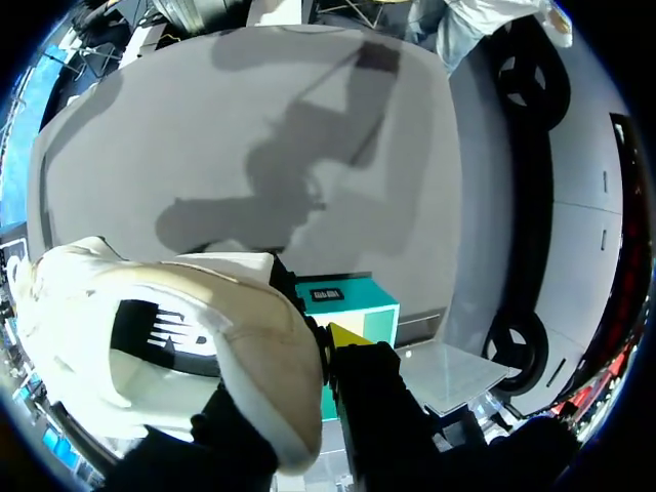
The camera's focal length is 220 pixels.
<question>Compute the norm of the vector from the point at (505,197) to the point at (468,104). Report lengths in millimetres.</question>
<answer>Roughly 915 mm.</answer>
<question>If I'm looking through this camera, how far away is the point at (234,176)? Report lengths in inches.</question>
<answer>Approximately 15.0 in.</answer>
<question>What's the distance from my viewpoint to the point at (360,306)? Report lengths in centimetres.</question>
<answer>Approximately 32.8 cm.</answer>
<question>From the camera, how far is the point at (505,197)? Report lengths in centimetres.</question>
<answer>144.6 cm from the camera.</answer>
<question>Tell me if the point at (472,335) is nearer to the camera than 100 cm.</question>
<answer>No</answer>
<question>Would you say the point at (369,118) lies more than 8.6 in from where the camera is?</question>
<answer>Yes</answer>
